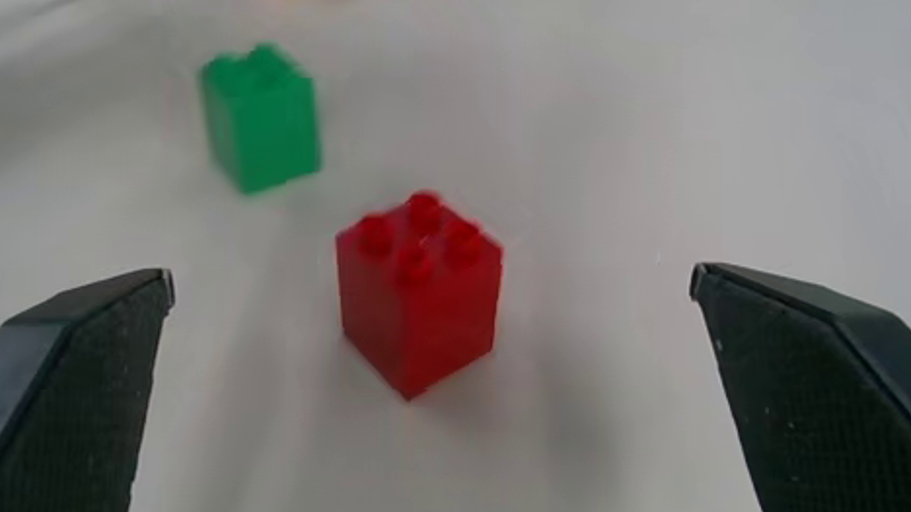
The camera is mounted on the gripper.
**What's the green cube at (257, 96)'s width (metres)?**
That'd be about 0.039 m.

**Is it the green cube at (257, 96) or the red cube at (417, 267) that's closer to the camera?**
Looks like the red cube.

